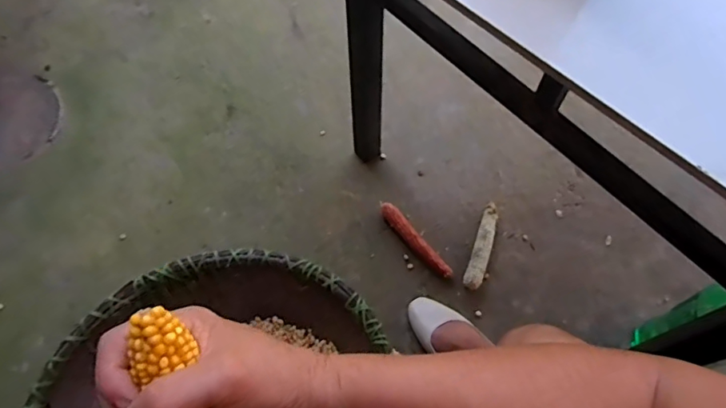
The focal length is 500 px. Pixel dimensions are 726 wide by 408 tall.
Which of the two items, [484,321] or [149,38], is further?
[149,38]

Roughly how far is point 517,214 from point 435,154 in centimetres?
20.5

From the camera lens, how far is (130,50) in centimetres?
116.7

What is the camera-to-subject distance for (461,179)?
982mm

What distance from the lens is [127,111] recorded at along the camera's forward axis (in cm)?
109.4

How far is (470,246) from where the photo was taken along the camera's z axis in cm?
91.2

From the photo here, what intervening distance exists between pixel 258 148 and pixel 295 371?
0.81 meters

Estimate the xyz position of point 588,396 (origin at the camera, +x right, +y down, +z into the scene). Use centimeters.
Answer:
(13.0, 11.1, 27.4)

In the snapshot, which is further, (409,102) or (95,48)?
(95,48)

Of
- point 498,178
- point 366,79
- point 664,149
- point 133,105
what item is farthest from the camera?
point 133,105

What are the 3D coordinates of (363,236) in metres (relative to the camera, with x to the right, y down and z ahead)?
(0.003, 0.061, 0.925)

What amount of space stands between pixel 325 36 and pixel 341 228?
0.47m

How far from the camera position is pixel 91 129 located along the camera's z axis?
1065 mm

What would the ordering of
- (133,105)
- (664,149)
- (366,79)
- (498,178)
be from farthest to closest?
(133,105)
(498,178)
(366,79)
(664,149)

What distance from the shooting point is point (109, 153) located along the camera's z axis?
3.392 feet

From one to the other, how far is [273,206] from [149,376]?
71.0 cm

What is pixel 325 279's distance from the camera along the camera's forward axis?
0.77 meters

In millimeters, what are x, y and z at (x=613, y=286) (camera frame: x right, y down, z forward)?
(459, 150, 869)

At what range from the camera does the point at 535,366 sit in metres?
0.29

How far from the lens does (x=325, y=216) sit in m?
0.94

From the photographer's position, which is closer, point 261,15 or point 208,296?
point 208,296

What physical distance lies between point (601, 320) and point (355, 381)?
724 millimetres

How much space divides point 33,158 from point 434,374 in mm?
1007
